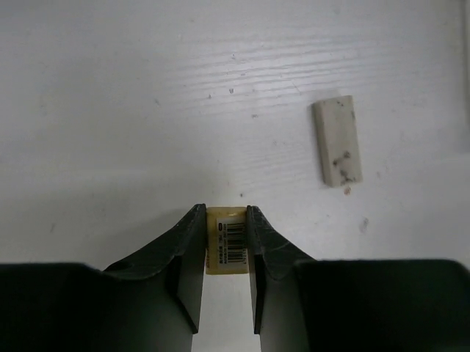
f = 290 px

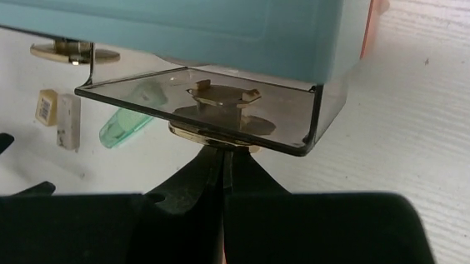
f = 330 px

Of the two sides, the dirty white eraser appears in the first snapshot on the right.
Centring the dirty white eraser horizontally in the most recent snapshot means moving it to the right.
